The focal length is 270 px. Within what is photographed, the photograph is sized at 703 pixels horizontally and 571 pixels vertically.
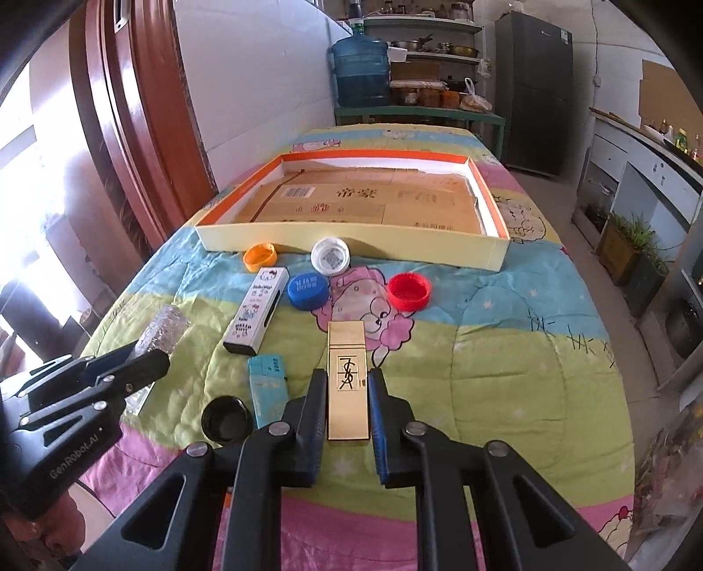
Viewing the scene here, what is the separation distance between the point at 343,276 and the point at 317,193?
0.515 ft

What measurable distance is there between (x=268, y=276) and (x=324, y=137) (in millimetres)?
569

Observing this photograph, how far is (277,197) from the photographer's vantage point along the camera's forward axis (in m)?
0.319

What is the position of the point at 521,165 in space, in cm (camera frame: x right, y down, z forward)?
(145.4, -119.8, 169.5)

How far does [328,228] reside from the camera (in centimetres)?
21.4

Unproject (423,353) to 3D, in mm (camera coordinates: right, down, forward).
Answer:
(47, 29, 162)

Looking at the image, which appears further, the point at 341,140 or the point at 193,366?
the point at 341,140

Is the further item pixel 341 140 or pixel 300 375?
pixel 341 140

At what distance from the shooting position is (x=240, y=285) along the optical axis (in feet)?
0.729

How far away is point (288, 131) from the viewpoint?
2.070 feet

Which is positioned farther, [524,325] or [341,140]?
[341,140]

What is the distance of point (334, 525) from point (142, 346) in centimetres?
15.6

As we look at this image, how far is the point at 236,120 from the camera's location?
407mm

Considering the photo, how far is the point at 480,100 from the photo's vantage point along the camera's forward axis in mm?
878

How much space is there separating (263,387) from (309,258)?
5.06 inches

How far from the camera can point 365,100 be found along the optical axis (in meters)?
1.002

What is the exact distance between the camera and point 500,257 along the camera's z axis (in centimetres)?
19.3
